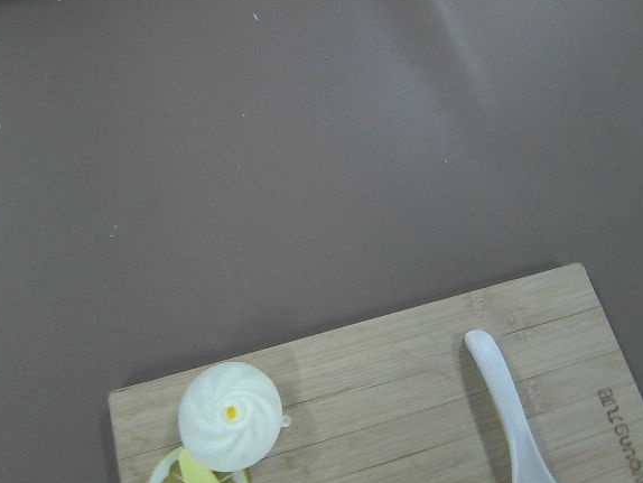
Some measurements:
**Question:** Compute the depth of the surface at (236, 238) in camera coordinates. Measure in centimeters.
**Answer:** 33.9

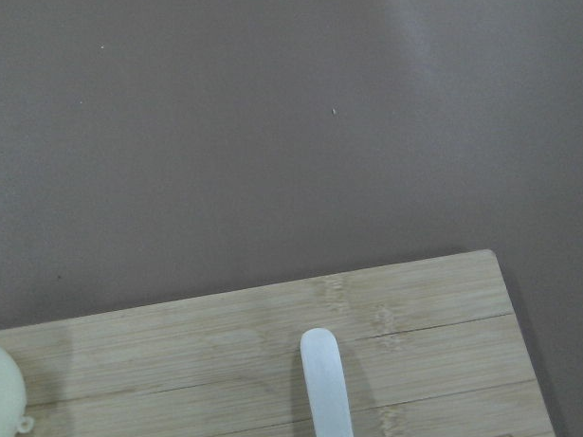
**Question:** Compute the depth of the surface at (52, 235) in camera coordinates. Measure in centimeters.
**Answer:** 25.1

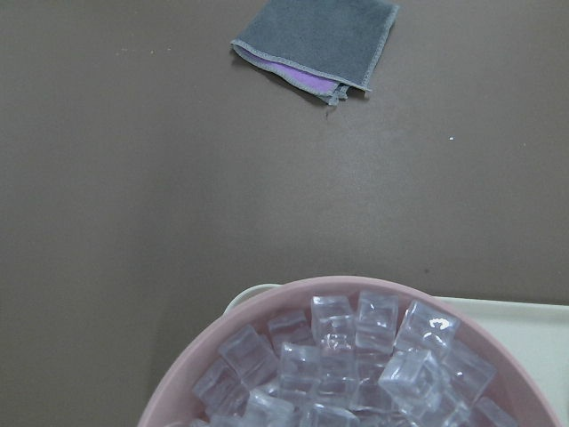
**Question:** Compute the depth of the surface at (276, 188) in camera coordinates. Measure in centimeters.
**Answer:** 34.3

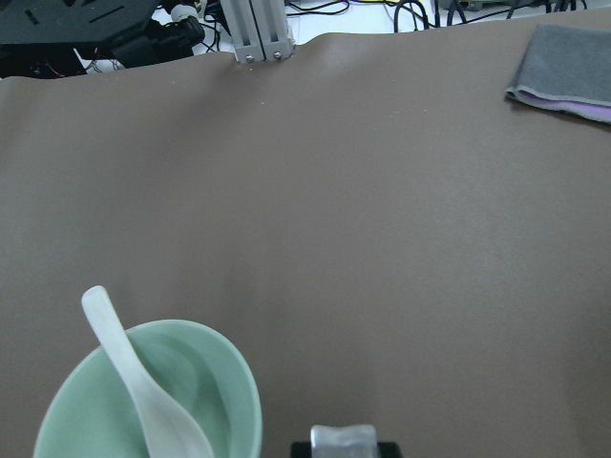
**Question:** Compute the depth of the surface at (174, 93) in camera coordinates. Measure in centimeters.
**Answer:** 52.0

